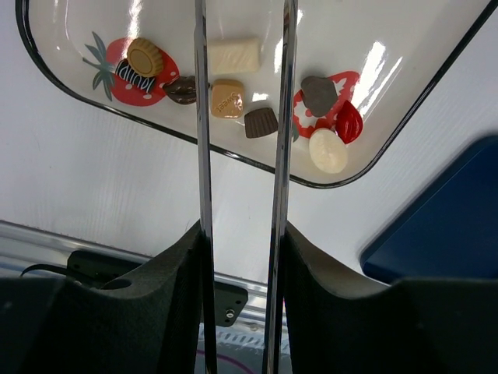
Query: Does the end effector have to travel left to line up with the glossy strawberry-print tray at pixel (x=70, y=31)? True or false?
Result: True
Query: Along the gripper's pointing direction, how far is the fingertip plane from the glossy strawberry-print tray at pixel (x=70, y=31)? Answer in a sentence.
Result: It's 4.9 inches.
